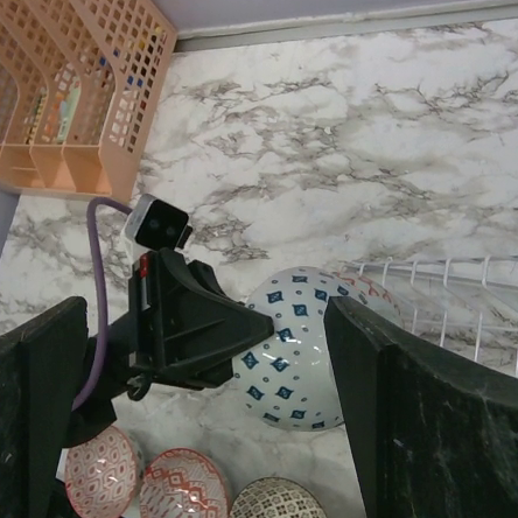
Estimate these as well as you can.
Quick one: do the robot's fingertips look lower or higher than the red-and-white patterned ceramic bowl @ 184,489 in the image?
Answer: higher
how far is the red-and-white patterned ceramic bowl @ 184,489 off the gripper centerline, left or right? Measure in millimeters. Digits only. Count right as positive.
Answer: -40
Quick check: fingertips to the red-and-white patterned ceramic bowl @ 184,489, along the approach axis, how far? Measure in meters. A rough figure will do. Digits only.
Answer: 0.03
